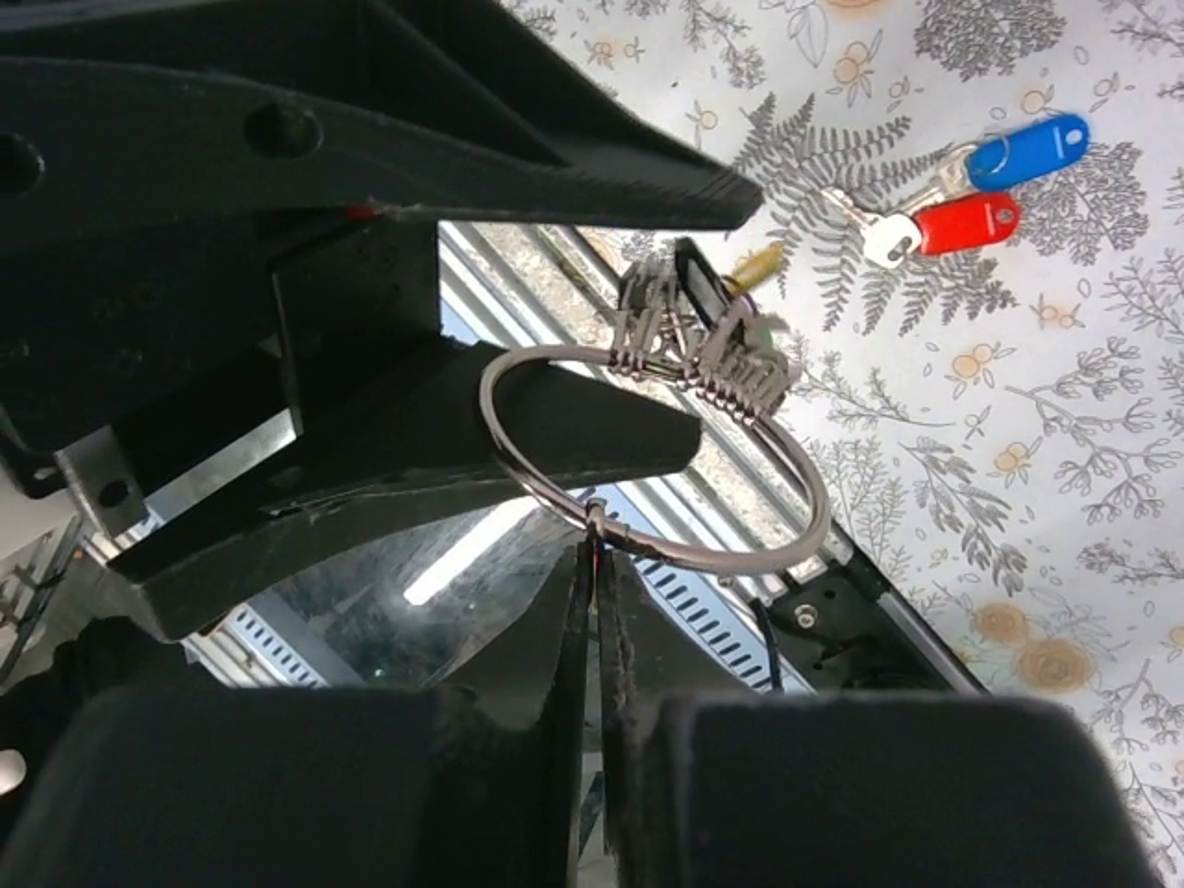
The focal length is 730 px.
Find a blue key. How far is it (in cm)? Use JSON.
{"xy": [1022, 156], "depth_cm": 31.6}
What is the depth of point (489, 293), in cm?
44.0
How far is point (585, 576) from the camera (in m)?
0.115
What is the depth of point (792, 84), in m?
0.341
